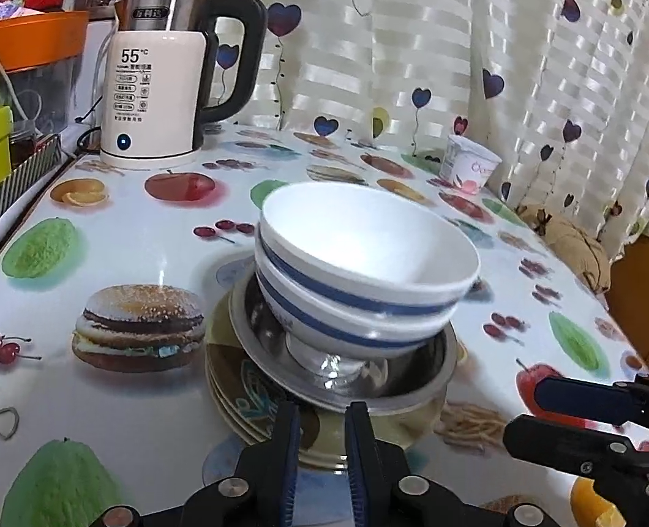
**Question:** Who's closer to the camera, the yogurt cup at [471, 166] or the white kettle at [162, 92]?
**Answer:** the white kettle

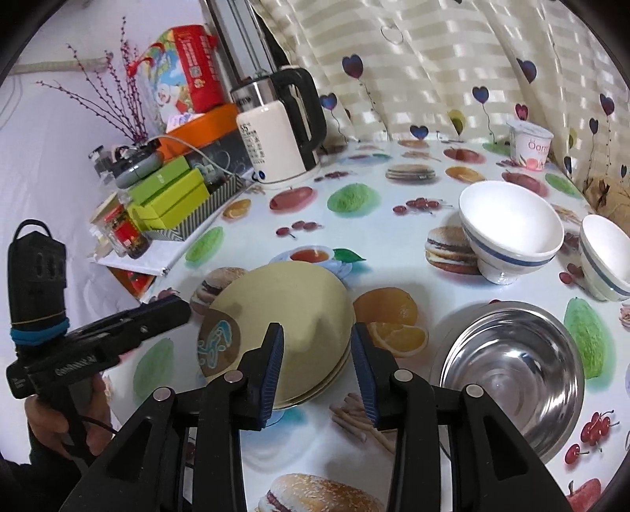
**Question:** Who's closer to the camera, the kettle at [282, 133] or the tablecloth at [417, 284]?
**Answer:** the tablecloth

